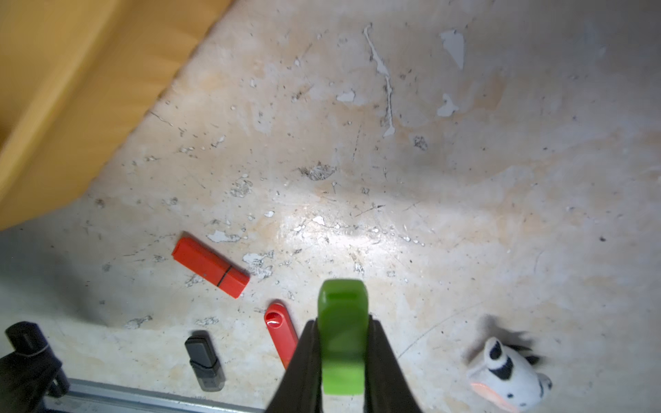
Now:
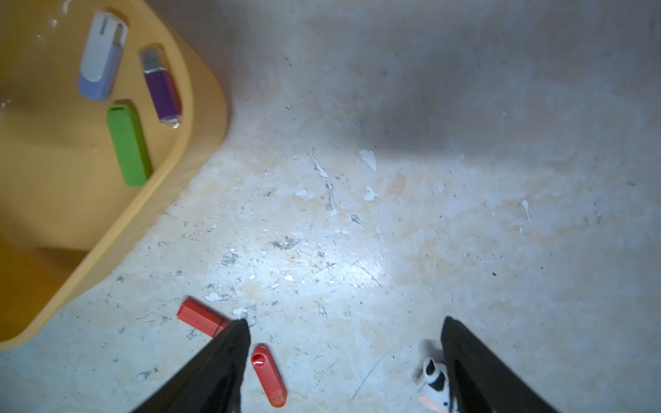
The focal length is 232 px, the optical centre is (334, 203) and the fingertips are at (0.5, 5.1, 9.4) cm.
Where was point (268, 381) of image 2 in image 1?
[283, 344]
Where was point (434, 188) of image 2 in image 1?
[545, 103]
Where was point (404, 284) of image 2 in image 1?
[473, 242]
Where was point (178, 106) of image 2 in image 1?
out of view
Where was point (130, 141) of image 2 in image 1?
out of view
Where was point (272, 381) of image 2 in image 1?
[288, 344]
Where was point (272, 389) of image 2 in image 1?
[288, 353]
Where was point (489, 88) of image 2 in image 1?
out of view
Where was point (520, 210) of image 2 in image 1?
out of view
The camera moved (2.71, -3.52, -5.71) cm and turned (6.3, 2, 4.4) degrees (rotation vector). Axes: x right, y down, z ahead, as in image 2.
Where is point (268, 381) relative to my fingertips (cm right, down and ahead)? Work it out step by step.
Same point in image 1: (283, 344)
Lens distortion: small
Corrected for the turn = (283, 344) rotated by (-6.3, -2, -4.4) degrees = (283, 387)
Parallax in x = 283 − 268 = 15 px
Pixels from centre = 283 − 334 = -51 px
Depth = (focal length × move right − pixels from centre × move ahead) / parallax = (232 × 2.71 − (-51) × (-5.71)) / 15 = (628.72 − 291.21) / 15 = 337.51 / 15 = 22.5 cm
Right of the camera ≈ -6.5 cm
Down from the camera ≈ 16.1 cm
Offset = (right, down, depth) − fingertips = (-6.5, 16.1, 22.5) − (0.5, 5.1, 9.4) = (-7.0, 11.0, 13.1) cm
Between the fingers? no
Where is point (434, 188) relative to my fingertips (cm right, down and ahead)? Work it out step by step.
Same point in image 1: (545, 103)
Lens distortion: small
Corrected for the turn = (545, 103) rotated by (-6.3, -2, -4.4) degrees = (516, 120)
Parallax in x = 516 − 434 = 82 px
Pixels from centre = 516 − 334 = 182 px
Depth = (focal length × move right − pixels from centre × move ahead) / parallax = (232 × 2.71 − 182 × (-5.71)) / 82 = (628.72 − (-1039.22)) / 82 = 1667.94 / 82 = 20.3 cm
Right of the camera ≈ 8.7 cm
Down from the camera ≈ -1.2 cm
Offset = (right, down, depth) − fingertips = (8.7, -1.2, 20.3) − (0.5, 5.1, 9.4) = (8.2, -6.3, 10.9) cm
Between the fingers? no
